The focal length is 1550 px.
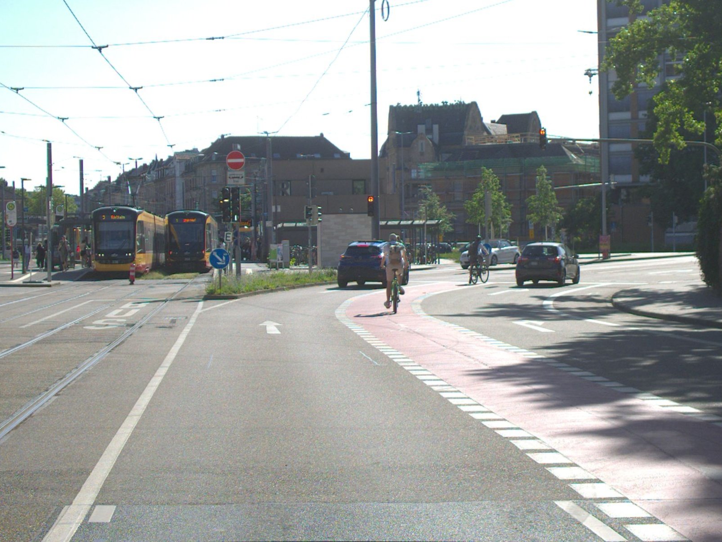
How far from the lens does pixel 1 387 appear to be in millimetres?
17129

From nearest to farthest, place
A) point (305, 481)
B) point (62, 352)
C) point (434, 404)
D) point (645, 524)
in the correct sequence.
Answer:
point (645, 524) < point (305, 481) < point (434, 404) < point (62, 352)

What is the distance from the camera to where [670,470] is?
10555 millimetres

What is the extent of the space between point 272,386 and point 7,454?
19.2 ft

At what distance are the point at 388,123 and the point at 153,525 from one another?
5344 cm

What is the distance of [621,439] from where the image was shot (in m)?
12.3

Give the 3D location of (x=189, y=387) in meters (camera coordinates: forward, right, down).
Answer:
(17.17, -1.90, 1.28)

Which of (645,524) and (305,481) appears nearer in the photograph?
(645,524)

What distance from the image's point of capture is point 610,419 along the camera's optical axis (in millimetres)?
13968

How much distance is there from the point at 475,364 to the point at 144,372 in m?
4.34

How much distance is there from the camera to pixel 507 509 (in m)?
9.09

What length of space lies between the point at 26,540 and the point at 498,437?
516cm

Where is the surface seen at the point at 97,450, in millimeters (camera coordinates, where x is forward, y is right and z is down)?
(11622, -1983, 1340)

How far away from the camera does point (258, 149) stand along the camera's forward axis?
48193 mm

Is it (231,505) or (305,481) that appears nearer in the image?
(231,505)

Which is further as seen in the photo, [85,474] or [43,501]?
[85,474]

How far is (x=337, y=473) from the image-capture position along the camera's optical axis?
10.5 meters

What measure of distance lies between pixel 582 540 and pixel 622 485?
1.89 metres

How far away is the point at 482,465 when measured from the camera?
10868mm

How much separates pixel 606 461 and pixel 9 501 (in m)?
4.22

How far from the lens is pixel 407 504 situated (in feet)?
30.6

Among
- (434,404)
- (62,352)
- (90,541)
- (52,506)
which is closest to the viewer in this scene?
(90,541)

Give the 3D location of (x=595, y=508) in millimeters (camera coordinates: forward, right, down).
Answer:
(9149, 1385, 1389)
